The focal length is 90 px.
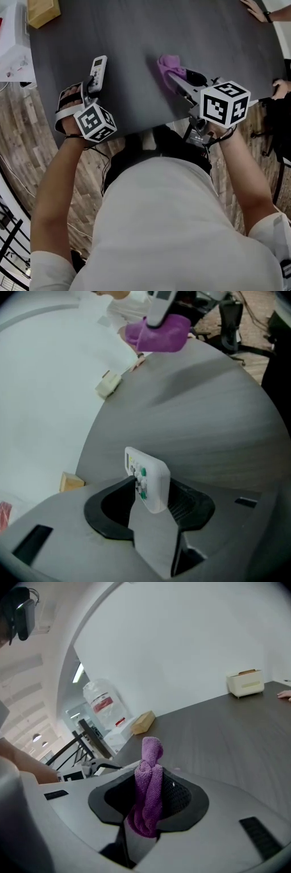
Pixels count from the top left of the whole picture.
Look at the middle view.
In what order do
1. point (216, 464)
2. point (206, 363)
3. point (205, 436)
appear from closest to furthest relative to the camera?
point (216, 464), point (205, 436), point (206, 363)

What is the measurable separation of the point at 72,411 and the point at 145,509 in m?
0.657

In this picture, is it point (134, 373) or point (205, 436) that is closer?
point (205, 436)

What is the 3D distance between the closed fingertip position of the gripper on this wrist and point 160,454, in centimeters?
4.7

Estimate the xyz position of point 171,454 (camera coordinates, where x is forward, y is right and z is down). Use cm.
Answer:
(13.7, 4.3, 3.1)

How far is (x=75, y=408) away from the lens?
0.478 metres

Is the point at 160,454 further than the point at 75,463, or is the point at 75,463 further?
the point at 75,463

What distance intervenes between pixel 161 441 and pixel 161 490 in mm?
101

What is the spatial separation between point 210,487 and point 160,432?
4.92 inches

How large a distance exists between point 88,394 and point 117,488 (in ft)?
2.426

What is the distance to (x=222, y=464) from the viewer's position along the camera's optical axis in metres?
0.086

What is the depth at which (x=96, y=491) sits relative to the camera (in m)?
0.221

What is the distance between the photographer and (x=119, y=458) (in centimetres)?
21.6

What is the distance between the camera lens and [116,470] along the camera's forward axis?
0.204 m

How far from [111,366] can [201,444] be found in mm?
1084

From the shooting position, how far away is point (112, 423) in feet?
1.111

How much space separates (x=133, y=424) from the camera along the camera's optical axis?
239mm

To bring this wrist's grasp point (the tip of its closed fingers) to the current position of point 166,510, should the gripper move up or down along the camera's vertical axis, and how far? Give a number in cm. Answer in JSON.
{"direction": "down", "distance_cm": 6.0}

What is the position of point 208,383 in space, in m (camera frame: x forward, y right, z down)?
(0.142, 0.135, -0.114)

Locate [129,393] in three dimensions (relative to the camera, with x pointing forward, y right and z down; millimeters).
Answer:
(373, -77, -200)

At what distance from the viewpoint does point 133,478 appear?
3.55 inches

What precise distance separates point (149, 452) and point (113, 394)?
584 millimetres

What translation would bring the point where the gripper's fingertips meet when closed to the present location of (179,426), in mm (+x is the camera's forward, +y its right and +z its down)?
(38, 49, -69)

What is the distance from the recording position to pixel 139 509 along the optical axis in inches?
5.01

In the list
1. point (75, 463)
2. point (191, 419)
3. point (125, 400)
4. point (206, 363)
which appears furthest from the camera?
point (75, 463)

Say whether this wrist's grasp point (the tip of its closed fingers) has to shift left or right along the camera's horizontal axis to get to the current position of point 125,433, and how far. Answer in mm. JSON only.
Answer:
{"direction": "left", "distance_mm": 71}

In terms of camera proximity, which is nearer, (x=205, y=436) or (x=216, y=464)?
(x=216, y=464)
